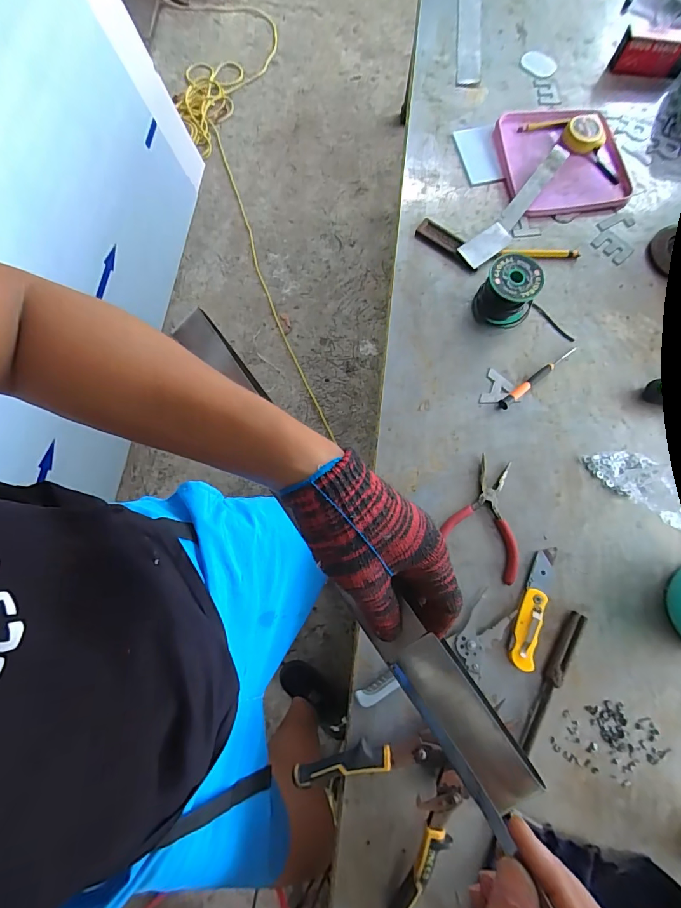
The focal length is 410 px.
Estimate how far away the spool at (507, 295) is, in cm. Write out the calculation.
Edges: (527, 256), (489, 326)
True span parallel to the image plane: about 10.8 cm
Span in pixels = sqrt((527 - 489)^2 + (326 - 256)^2) = 80 px
Distance from the camera = focal length * true span / span in pixels = 410 * 10.8 / 80 = 55.4 cm
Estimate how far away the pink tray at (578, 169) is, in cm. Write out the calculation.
Edges: (500, 168), (627, 169)
True span parallel to the image plane: about 19.9 cm
Span in pixels = sqrt((627 - 500)^2 + (169 - 168)^2) = 127 px
Distance from the camera = focal length * true span / span in pixels = 410 * 19.9 / 127 = 64.2 cm
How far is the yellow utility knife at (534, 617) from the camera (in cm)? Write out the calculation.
Edges: (542, 549), (519, 671)
True span parallel to the image plane: about 14.7 cm
Span in pixels = sqrt((542 - 519)^2 + (671 - 549)^2) = 124 px
Distance from the camera = focal length * true span / span in pixels = 410 * 14.7 / 124 = 48.6 cm
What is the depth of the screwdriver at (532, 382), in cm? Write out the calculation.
Edges: (498, 408), (576, 348)
True span parallel to the image plane: about 13.3 cm
Span in pixels = sqrt((576 - 498)^2 + (408 - 348)^2) = 98 px
Distance from the camera = focal length * true span / span in pixels = 410 * 13.3 / 98 = 55.6 cm
